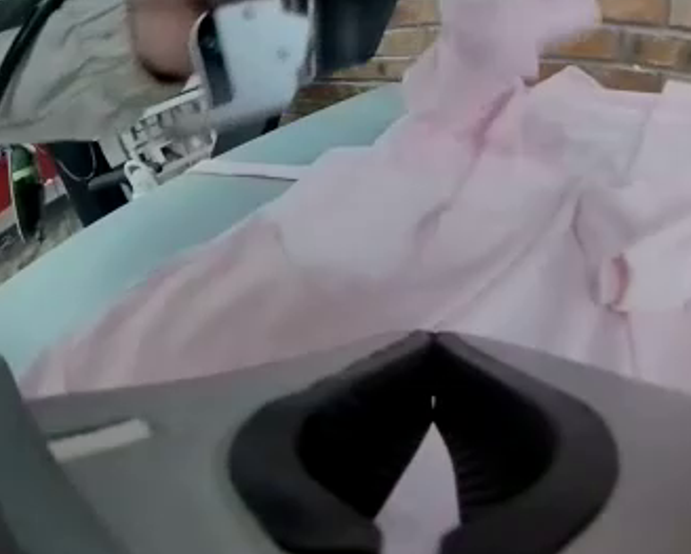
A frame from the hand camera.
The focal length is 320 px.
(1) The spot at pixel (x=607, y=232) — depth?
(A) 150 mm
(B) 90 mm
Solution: (A)
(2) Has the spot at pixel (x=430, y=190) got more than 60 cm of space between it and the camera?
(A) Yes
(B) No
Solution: (B)
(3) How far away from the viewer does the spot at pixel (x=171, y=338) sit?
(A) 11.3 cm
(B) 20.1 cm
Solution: (B)
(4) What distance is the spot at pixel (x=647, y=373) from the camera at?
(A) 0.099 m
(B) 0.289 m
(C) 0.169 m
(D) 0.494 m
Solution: (A)
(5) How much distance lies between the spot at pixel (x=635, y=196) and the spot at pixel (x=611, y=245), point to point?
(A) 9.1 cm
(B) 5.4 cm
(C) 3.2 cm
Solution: (B)
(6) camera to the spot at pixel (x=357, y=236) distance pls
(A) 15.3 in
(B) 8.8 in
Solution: (B)
